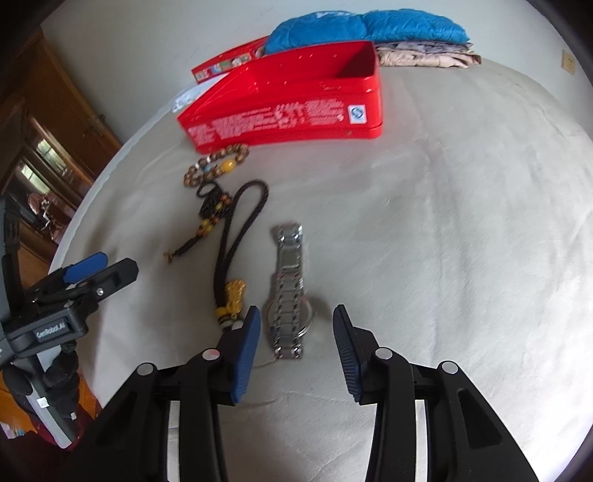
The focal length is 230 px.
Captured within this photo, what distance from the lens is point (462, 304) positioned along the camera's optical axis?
11.1cm

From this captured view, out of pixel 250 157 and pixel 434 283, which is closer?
pixel 434 283

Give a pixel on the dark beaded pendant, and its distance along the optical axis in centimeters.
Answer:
(212,207), 20.1 centimeters

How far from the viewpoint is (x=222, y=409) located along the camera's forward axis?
4.72 inches

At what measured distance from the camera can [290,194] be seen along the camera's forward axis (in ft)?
0.628

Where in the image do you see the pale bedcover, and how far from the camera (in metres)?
(463,222), 0.134 metres

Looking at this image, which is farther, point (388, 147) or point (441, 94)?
point (441, 94)

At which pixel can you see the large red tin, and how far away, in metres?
[296, 111], 0.196 metres

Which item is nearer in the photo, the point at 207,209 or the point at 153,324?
the point at 153,324

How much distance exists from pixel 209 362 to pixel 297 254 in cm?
10.0

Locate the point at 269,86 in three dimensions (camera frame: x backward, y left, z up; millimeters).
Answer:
(-364, 53, 330)

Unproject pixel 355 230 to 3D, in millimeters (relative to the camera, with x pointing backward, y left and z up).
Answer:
(-157, -42, 16)

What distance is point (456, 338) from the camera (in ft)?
0.340

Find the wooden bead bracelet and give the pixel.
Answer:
(217, 165)

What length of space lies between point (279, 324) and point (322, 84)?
0.200 metres

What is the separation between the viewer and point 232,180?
0.227 m

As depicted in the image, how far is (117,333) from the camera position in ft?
0.576

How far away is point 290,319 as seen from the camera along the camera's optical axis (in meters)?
0.135

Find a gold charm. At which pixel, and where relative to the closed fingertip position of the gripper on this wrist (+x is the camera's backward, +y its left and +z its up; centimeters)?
(235, 292), offset (-2.8, 4.5, 0.8)

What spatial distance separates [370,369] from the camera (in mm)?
68

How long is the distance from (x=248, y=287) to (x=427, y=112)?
279 mm

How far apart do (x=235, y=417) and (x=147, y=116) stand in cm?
148.0

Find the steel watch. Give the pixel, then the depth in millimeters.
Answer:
(289, 292), 145 millimeters
